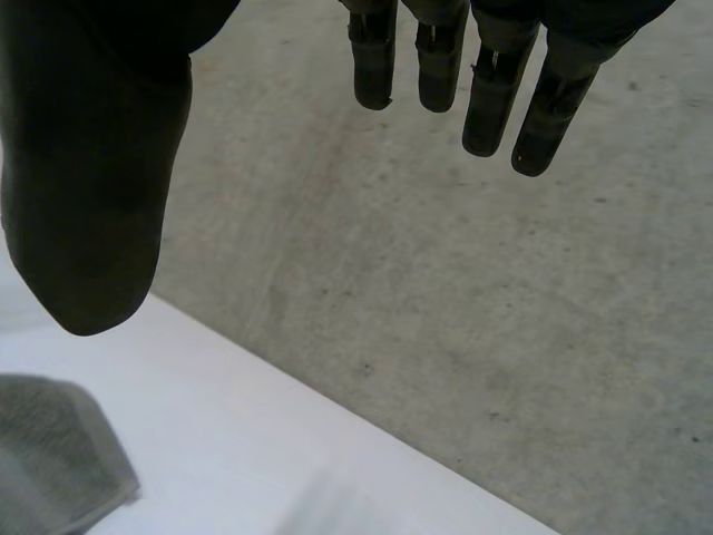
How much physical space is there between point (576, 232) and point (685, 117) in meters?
0.19

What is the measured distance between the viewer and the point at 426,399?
667 mm

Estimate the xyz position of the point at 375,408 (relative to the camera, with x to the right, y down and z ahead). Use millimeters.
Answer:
(37, 227, 689)

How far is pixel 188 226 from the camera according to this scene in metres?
0.77

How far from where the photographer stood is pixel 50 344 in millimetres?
550

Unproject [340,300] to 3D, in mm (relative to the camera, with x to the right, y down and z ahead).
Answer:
(-19, 58, 697)

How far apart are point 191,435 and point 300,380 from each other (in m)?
0.24

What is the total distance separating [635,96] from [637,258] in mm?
212

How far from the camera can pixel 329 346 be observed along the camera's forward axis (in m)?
0.71

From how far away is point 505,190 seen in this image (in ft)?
2.04

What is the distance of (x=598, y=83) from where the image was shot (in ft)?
1.90

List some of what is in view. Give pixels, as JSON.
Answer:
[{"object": "towel", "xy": [50, 457]}]

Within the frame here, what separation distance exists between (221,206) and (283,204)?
116 millimetres

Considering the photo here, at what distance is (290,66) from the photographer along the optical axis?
0.70 m

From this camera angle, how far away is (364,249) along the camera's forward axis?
0.68 m
